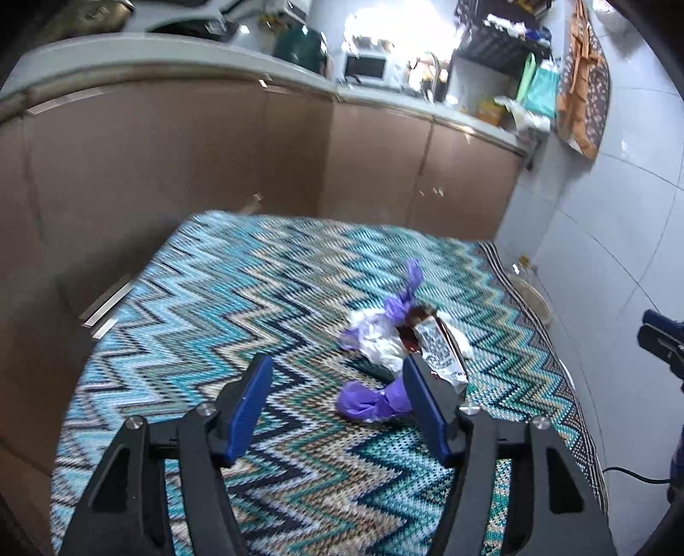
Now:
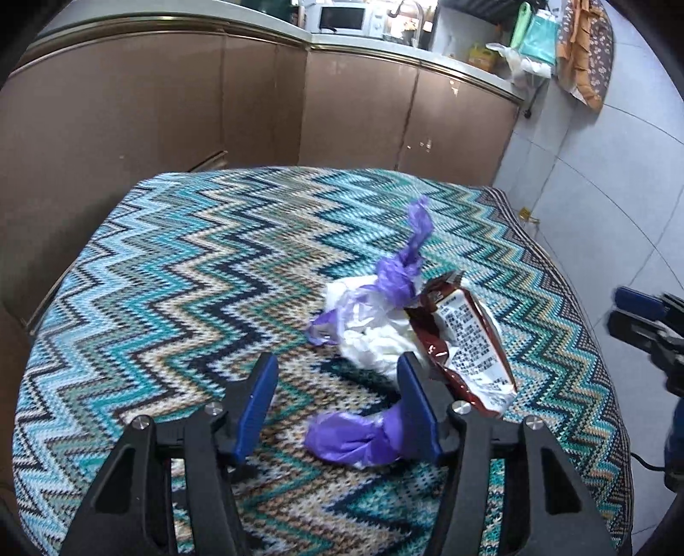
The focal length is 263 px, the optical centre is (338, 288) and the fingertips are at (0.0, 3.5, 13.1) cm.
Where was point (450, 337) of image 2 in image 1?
[424, 345]
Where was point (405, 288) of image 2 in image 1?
[402, 315]
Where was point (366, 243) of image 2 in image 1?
[378, 287]
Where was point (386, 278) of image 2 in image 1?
[390, 310]
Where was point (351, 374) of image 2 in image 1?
[365, 369]
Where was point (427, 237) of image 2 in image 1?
[419, 284]
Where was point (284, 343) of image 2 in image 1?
[322, 348]
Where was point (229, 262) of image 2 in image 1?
[281, 293]
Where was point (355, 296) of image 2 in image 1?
[371, 320]
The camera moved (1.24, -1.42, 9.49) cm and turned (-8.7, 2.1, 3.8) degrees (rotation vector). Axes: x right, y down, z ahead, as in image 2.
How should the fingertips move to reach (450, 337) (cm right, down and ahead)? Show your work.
Match in image 1: (424, 345)
Lens distortion: small
Corrected for the turn = (424, 345) rotated by (8.7, -2.1, -3.8) degrees = (414, 299)
Disparity in y = 299 − 337 = -38 px
Pixels from centre = 299 − 288 = 11 px
Depth = (focal length × move down − pixels from centre × move ahead) / disparity = (263 × (-1.42) − 11 × 9.49) / (-38) = (-373.46 − 104.39) / (-38) = -477.85 / (-38) = 12.6 cm
Right of the camera ≈ 5.8 cm
Down from the camera ≈ 2.6 cm
From the fingertips = (right, down, depth) − fingertips = (5.8, 2.6, 12.6) − (0.0, 3.5, 13.1) = (5.8, -0.9, -0.5) cm
Between the fingers? no
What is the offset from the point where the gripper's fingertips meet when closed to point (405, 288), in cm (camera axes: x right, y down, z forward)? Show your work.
Match in image 1: (402, 315)
Lens distortion: too large to triangulate
Estimated depth ≈ 15.7 cm
Right of the camera = (x − centre x) × depth / focal length = (405 − 338) × 15.7 / 263 = 4.0 cm
Down from the camera = (y − centre y) × depth / focal length = (288 − 288) × 15.7 / 263 = 0.0 cm
From the fingertips = (right, down, depth) − fingertips = (4.0, 0.0, 15.7) − (0.0, 3.5, 13.1) = (4.0, -3.5, 2.6) cm
Between the fingers? no
